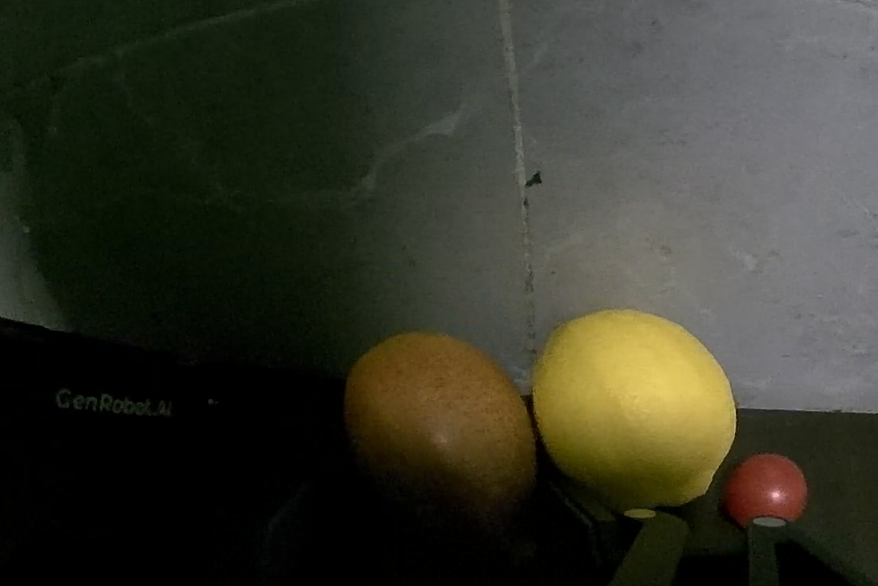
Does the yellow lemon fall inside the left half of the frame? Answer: no
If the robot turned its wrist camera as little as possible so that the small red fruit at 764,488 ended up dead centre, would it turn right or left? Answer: right
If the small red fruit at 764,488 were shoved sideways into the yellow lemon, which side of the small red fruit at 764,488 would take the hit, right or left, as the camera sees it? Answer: left
